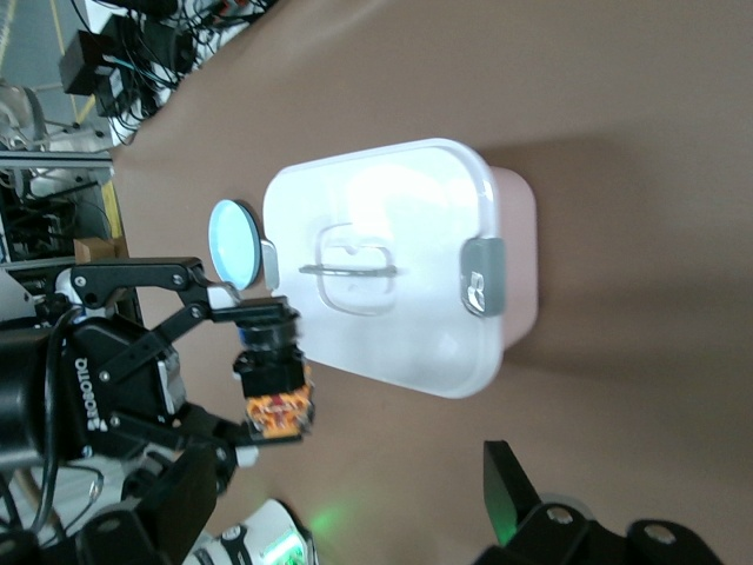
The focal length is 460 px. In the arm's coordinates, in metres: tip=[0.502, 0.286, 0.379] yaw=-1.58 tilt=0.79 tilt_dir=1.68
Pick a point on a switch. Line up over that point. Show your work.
Switch: pixel (277, 406)
Spot straight below the gripper: (648, 287)
Offset right in the picture ≈ -0.139 m
Offset up in the picture ≈ -0.051 m
Picture right, in the arm's axes = (cos(yaw), sin(yaw)) = (cos(-1.58), sin(-1.58)) = (-0.009, -1.000)
Picture up, in the arm's axes = (-sin(yaw), cos(yaw)) = (1.000, -0.009)
Move = offset right × picture right + offset up × picture up = -0.139 × (-0.009, -1.000) + (-0.051) × (1.000, -0.009) = (-0.050, 0.139) m
New position = tip + move = (0.502, 0.286) + (-0.050, 0.139) = (0.452, 0.425) m
Length of the move = √((-0.050)² + 0.139²) = 0.148 m
Already lined up (within 0.02 m)? 0.148 ≥ 0.02, so no
